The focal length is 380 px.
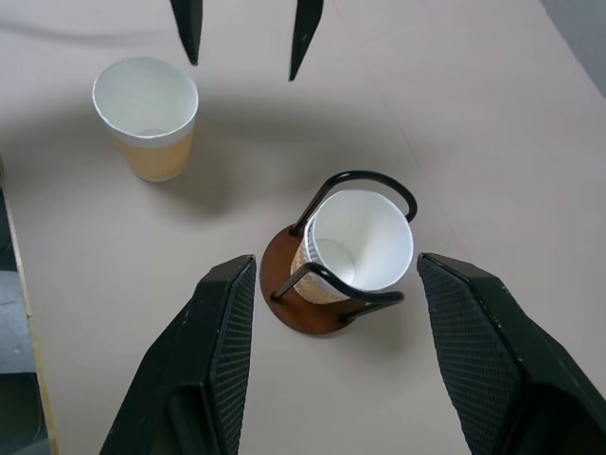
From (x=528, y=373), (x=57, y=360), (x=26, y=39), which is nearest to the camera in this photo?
(x=528, y=373)

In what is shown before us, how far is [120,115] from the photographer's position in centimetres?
30.8

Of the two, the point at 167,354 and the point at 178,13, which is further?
the point at 178,13

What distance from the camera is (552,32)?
0.58 meters

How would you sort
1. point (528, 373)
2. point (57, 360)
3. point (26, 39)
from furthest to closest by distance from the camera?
point (26, 39)
point (57, 360)
point (528, 373)

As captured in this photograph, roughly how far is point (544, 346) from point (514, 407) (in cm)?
1.2

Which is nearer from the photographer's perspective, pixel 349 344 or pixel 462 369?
pixel 462 369

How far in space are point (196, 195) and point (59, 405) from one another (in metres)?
0.19

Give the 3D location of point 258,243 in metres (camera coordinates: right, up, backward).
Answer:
(-0.036, -0.014, -0.346)

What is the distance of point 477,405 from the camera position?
0.237 feet

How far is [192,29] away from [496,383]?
0.24 m

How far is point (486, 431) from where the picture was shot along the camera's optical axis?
6.9 centimetres

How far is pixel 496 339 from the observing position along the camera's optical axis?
0.216ft

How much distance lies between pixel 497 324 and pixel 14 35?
469mm

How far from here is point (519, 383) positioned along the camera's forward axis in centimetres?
6.1

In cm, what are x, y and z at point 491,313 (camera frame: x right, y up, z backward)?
(3.6, -1.6, -7.0)

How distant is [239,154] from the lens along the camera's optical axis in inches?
14.57

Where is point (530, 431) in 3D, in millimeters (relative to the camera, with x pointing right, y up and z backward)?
(39, -34, -63)

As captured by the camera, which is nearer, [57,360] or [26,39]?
[57,360]

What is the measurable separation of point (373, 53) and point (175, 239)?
1.100 feet

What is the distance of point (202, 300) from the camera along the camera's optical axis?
0.07 meters

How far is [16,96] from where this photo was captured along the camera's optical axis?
0.34 metres

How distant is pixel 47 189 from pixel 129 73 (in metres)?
0.12
